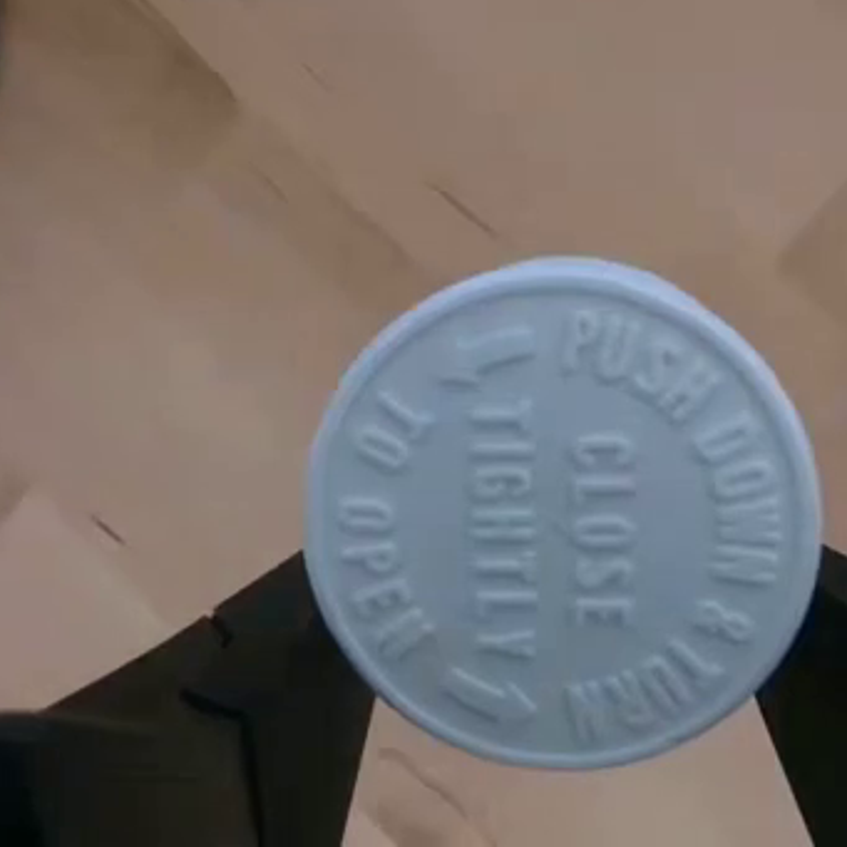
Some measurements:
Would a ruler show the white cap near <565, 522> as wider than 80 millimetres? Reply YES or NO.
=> NO
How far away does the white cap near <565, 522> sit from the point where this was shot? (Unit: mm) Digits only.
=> 71
